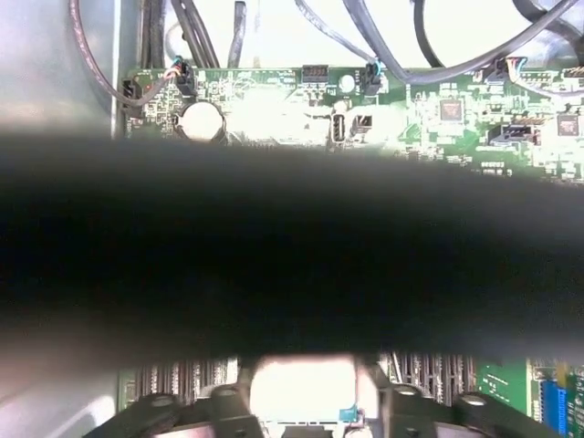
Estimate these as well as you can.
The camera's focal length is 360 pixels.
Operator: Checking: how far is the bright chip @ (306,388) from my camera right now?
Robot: About 7.6 inches.
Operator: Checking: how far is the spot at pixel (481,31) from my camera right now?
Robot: About 7.6 inches.
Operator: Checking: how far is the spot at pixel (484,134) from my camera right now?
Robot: About 7.0 inches.
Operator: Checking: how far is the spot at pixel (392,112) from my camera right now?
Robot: About 7.1 inches.
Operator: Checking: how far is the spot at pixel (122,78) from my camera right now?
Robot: About 7.0 inches.
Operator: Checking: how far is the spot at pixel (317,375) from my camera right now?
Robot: About 7.5 inches.
